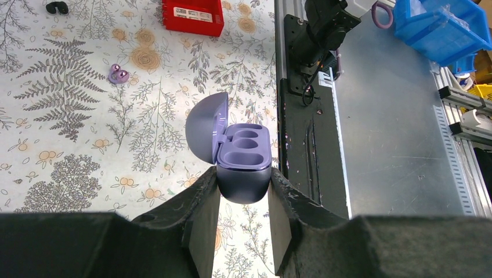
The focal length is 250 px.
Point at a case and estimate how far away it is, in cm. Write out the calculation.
Position in the image: (232, 147)
Endpoints: (201, 100), (266, 191)
Size in the image = √((266 - 201)² + (191 - 100)²) = 112 px
True size ≈ 5.6 cm
Distance = focal length × true size / size in the image = 250 × 5.6 / 112 = 12.5 cm
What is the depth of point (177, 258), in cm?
6.2
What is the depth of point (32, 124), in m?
0.307
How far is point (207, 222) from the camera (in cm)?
10.5
